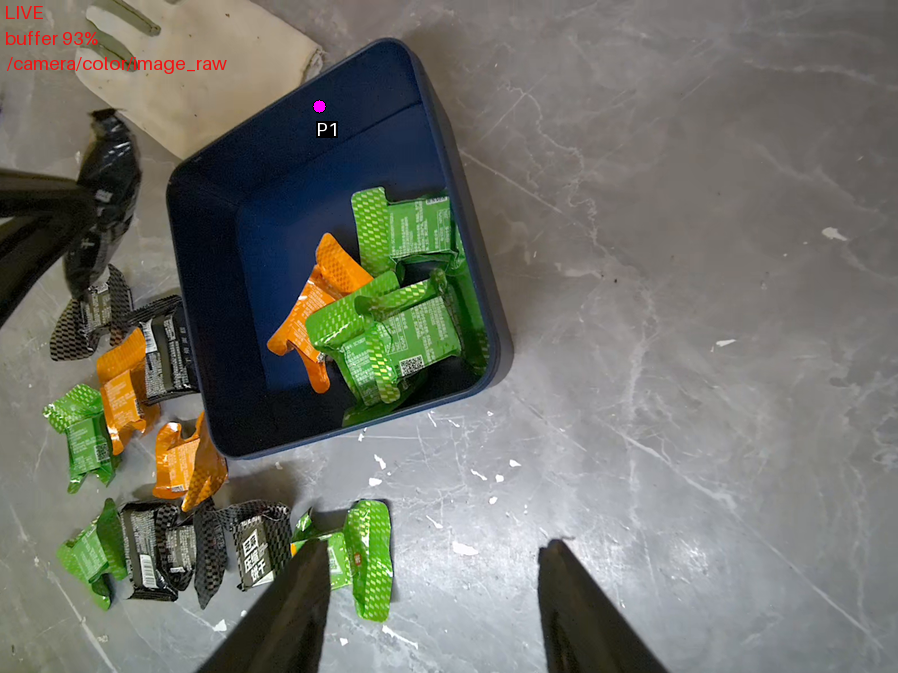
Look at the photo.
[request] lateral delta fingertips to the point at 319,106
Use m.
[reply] 0.068m to the left
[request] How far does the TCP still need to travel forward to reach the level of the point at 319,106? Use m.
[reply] 0.219m
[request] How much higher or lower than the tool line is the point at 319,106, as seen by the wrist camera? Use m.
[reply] 0.104m up
